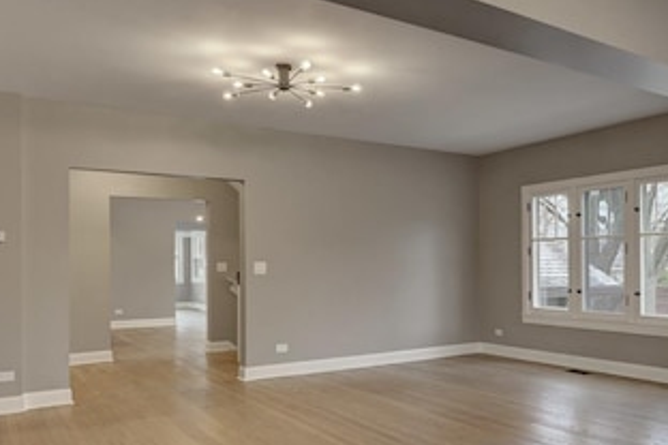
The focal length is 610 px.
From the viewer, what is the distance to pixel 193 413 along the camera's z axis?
5578 mm

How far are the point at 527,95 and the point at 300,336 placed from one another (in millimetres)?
3842

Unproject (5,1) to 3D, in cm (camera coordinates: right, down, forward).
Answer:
(-180, -124, 398)

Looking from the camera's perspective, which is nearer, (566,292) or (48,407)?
(48,407)

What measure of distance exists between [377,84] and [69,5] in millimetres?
2311

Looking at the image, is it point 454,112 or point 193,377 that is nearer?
point 454,112

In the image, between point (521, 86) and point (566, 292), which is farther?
point (566, 292)

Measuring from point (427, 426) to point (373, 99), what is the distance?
300 centimetres

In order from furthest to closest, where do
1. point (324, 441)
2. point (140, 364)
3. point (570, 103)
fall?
1. point (140, 364)
2. point (570, 103)
3. point (324, 441)

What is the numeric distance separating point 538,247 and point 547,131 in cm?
160

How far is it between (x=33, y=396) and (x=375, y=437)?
3.38 m

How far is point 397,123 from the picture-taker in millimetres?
6754

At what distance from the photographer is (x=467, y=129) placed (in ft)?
22.8

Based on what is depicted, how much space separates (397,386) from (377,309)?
162 cm

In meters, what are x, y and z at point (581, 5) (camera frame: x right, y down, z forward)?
(1.24, -1.08, 2.94)

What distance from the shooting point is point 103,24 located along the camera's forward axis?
168 inches

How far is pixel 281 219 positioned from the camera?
290 inches

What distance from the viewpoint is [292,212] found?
7.44 metres

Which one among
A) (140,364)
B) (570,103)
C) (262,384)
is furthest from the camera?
(140,364)

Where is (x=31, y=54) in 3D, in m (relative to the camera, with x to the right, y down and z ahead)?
(-2.09, -1.18, 4.94)

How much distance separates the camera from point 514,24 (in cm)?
285

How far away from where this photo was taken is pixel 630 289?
6.33 metres

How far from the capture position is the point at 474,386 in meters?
6.20
